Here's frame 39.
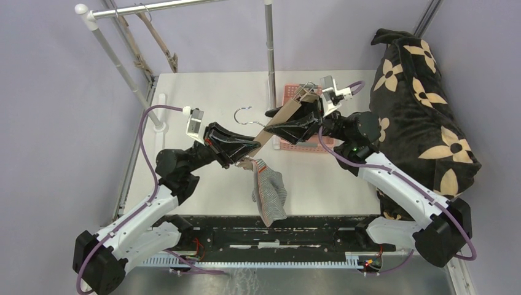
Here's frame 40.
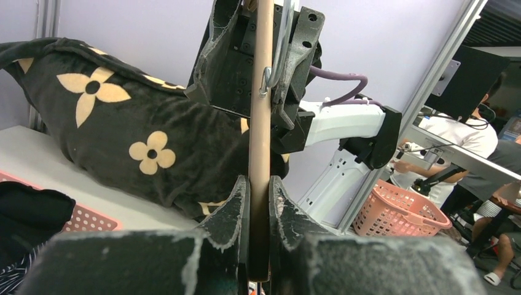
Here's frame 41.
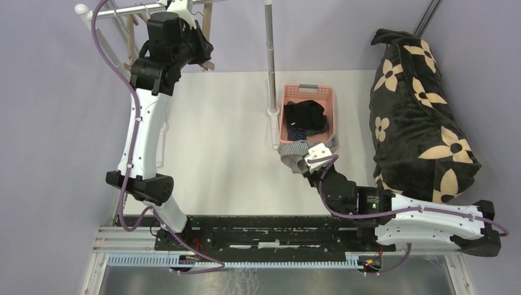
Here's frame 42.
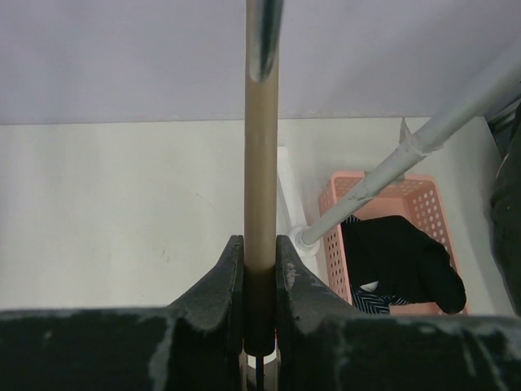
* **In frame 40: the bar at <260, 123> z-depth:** 144 millimetres
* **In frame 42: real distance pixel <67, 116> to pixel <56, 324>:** 641 millimetres
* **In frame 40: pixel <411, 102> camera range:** 759 millimetres
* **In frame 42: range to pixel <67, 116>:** 585 millimetres
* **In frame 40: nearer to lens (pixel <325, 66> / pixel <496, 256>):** Pixel <325, 66>
